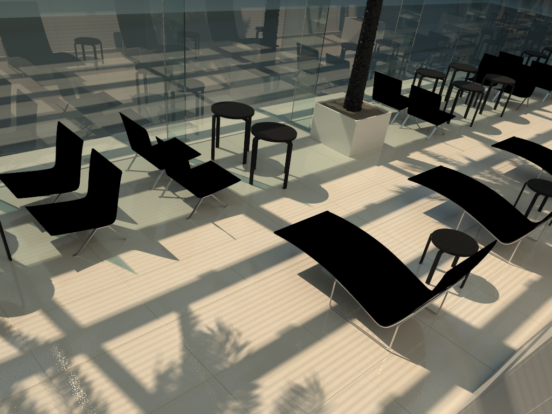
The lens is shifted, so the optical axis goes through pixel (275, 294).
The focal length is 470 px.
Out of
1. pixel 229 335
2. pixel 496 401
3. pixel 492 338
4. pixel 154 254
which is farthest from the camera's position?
pixel 154 254

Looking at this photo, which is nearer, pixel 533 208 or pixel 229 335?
pixel 229 335

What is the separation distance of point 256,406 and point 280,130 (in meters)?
4.42

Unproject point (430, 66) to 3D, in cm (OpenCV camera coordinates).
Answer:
(385, -568, 1168)

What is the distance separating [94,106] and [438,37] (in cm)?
870

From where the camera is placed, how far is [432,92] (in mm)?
9015

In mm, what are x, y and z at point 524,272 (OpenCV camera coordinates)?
(3252, -287, 6143)

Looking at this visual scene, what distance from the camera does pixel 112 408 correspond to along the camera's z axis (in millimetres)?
3870

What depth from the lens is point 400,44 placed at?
397 inches

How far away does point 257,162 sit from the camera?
25.5 feet

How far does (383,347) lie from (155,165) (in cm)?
405

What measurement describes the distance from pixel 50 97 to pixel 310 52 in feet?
15.0

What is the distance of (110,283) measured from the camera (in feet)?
16.6

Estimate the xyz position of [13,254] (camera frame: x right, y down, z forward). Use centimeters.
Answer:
(-293, -45, 525)

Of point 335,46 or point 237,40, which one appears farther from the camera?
point 335,46

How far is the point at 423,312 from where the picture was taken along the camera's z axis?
527cm

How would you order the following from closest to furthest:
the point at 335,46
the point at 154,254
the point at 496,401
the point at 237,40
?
the point at 496,401
the point at 154,254
the point at 237,40
the point at 335,46

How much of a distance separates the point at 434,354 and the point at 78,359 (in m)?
3.43

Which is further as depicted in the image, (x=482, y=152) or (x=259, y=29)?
(x=482, y=152)

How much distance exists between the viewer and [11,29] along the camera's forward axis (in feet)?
17.8

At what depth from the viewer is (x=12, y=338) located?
4317 millimetres

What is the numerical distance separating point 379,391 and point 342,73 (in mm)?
7610

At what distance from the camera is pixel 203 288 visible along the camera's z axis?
5.17 meters
